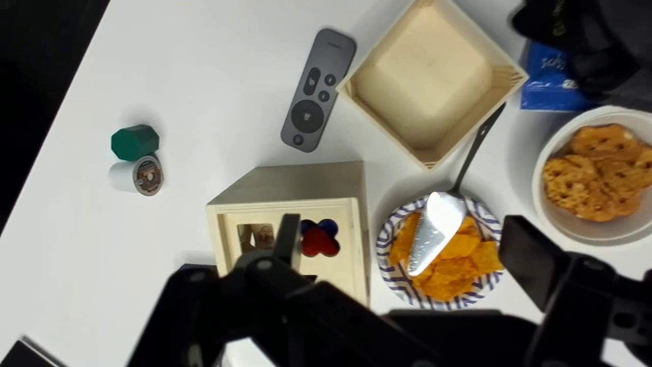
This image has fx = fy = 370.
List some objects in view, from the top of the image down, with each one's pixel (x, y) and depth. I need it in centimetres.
1. gray remote control: [331, 55]; 42.1 cm
2. square wooden box: [435, 76]; 41.7 cm
3. blue snack packet: [549, 86]; 38.7 cm
4. brown cookie: [614, 141]; 39.0 cm
5. brown cookie: [587, 166]; 38.9 cm
6. brown cookie: [621, 176]; 39.0 cm
7. brown cookie: [566, 194]; 40.9 cm
8. brown cookie: [626, 203]; 40.0 cm
9. brown cookie: [599, 207]; 40.2 cm
10. silver cake server: [443, 213]; 42.7 cm
11. square wooden box: [243, 217]; 34.9 cm
12. orange chip: [468, 226]; 44.4 cm
13. white bowl: [619, 231]; 40.3 cm
14. orange chip: [460, 245]; 44.5 cm
15. orange chip: [445, 270]; 45.5 cm
16. orange chip: [425, 276]; 46.7 cm
17. patterned bowl: [396, 278]; 46.6 cm
18. orange chip: [445, 292]; 46.4 cm

